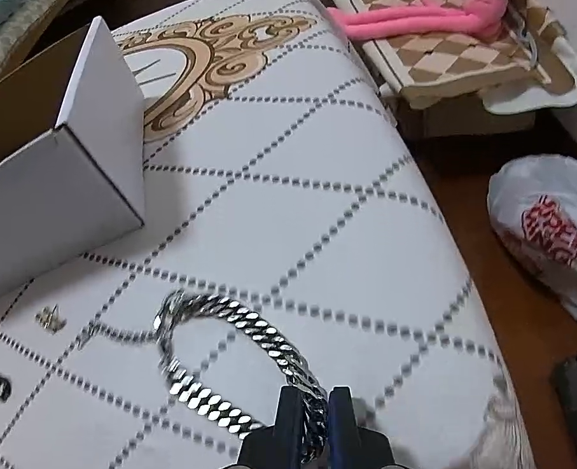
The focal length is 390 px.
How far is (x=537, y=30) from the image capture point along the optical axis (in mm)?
538

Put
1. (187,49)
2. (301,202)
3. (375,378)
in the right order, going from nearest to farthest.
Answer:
(375,378) < (301,202) < (187,49)

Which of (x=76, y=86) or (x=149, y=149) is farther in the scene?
(x=149, y=149)

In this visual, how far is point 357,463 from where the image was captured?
72 mm

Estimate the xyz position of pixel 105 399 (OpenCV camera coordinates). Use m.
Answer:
(-0.075, 0.064, 0.136)

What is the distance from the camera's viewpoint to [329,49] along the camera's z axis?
0.23 meters

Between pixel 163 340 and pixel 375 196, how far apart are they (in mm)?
104

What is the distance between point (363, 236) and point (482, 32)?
671mm

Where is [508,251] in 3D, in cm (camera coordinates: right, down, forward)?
(36.9, 1.8, 58.8)

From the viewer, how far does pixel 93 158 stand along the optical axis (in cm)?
14.0

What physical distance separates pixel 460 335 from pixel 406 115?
550 mm

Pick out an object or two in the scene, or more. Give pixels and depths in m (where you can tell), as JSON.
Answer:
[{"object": "silver chain bracelet", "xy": [225, 350]}, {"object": "worktop", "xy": [317, 223], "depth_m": 0.160}]

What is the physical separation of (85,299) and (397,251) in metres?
0.14

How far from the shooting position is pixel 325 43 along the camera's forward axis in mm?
237

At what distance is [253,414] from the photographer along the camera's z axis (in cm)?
12.3

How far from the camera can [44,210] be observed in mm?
150

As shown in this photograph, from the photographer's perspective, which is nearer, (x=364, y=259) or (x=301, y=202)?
(x=364, y=259)

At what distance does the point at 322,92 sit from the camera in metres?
0.21
